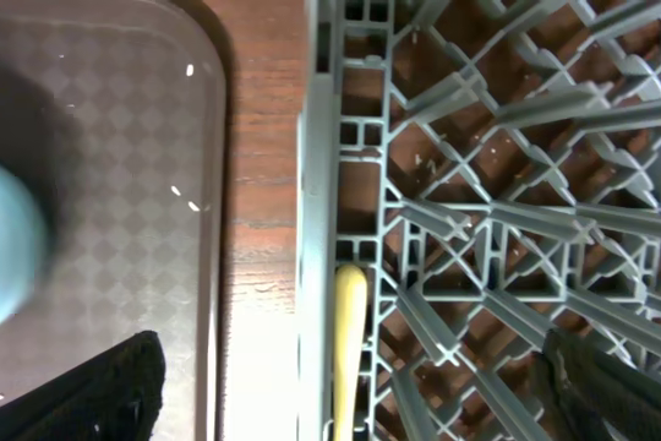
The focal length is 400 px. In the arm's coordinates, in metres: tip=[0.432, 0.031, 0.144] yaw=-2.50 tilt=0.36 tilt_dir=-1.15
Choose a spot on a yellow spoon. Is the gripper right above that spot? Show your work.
Yellow spoon: at (351, 279)
Going straight down, the gripper lands at: (332, 302)
Error right in the picture ~ 0.014 m
Error up in the picture ~ -0.009 m (measured parallel to the ground, though from here the point appears above the landing spot)
Picture right, in the arm's axes = (cos(yaw), sin(yaw)) = (cos(-2.50), sin(-2.50)) = (-0.801, -0.598)
Picture up, in the arm's axes = (-sin(yaw), cos(yaw)) = (0.598, -0.801)
Move = error right * picture right + error up * picture up = 0.014 * (-0.801, -0.598) + (-0.009) * (0.598, -0.801) = (-0.017, -0.001) m
Goal = tip + move = (0.432, 0.031) + (-0.017, -0.001) = (0.415, 0.030) m
Length of the move = sqrt((-0.017)**2 + (-0.001)**2) = 0.017 m
Lined up (within 0.02 m)? 0.017 < 0.02, so yes
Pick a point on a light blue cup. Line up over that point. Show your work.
Light blue cup: at (14, 224)
Going straight down, the gripper lands at: (332, 302)
Error right in the picture ~ -0.164 m
Error up in the picture ~ 0.020 m
Picture right, in the arm's axes = (cos(yaw), sin(yaw)) = (cos(-2.50), sin(-2.50)) = (-0.801, -0.598)
Picture up, in the arm's axes = (-sin(yaw), cos(yaw)) = (0.598, -0.801)
Move = error right * picture right + error up * picture up = -0.164 * (-0.801, -0.598) + 0.020 * (0.598, -0.801) = (0.143, 0.082) m
Goal = tip + move = (0.432, 0.031) + (0.143, 0.082) = (0.575, 0.113) m
Length of the move = sqrt(0.143**2 + 0.082**2) = 0.165 m
Lined up to begin with (within 0.02 m)? 0.165 >= 0.02, so no
